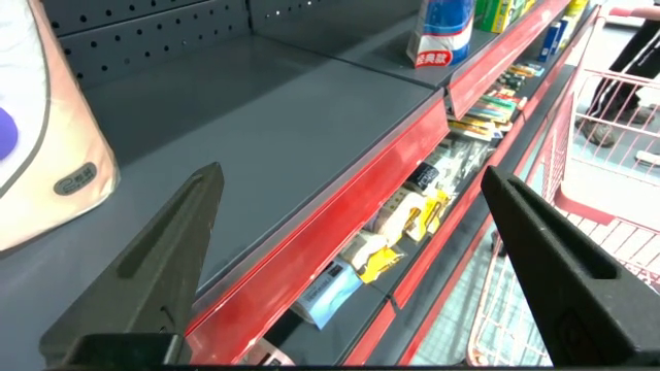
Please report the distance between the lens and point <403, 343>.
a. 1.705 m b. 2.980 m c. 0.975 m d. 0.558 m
c

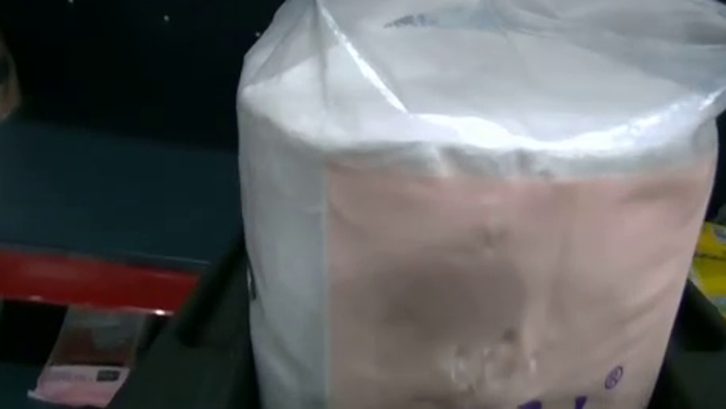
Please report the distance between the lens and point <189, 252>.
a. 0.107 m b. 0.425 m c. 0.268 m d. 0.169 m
b

